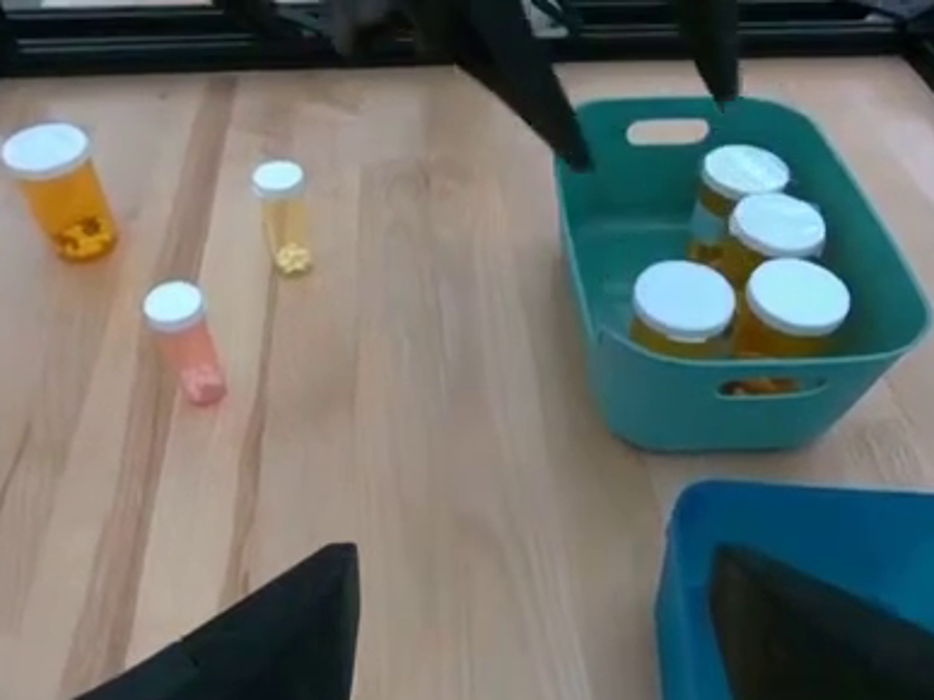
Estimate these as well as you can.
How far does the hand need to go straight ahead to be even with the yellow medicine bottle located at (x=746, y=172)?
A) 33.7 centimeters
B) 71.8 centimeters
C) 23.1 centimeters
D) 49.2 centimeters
A)
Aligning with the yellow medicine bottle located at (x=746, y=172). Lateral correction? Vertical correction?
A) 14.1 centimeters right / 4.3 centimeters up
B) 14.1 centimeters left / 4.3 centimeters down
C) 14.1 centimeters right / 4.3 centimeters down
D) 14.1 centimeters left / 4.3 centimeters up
A)
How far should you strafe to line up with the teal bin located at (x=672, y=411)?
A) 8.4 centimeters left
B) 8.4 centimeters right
B)
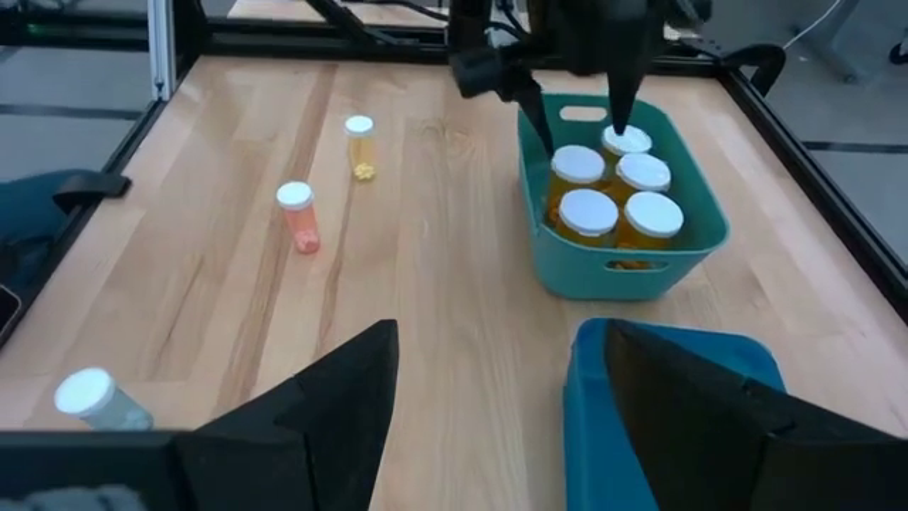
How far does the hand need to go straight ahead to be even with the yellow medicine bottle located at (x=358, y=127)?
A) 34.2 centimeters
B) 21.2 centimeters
A)
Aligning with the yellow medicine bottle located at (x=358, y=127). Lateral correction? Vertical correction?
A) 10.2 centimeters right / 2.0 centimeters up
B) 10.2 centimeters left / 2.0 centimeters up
B)
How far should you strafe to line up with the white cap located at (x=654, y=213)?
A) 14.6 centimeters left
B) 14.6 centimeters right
B)
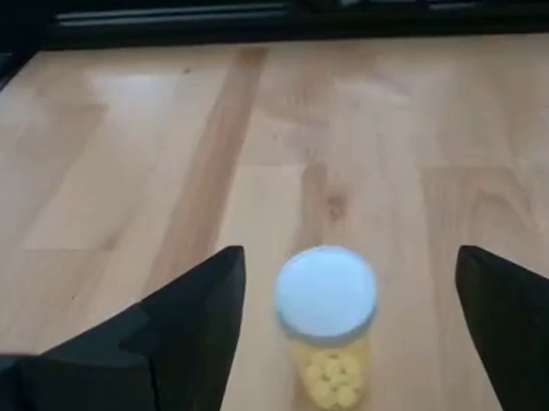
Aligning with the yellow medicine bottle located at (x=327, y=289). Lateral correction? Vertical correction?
0.5 centimeters left / 0.8 centimeters down
